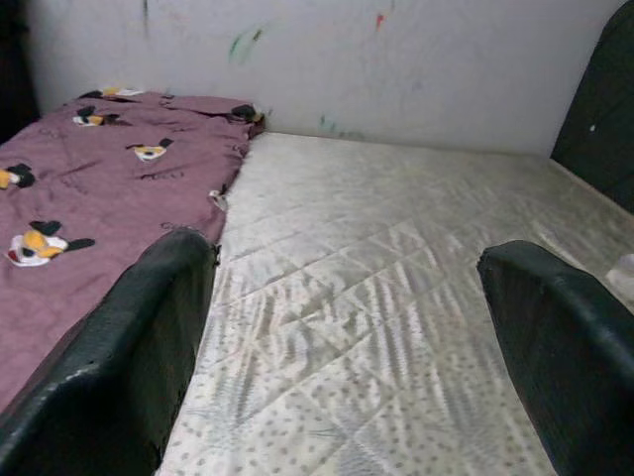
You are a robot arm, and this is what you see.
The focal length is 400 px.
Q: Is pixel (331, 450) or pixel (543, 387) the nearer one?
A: pixel (543, 387)
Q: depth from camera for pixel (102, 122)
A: The depth is 123.1 cm.
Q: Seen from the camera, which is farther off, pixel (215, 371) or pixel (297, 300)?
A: Looks like pixel (297, 300).
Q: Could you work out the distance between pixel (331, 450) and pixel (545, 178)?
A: Close to 118.8 cm.
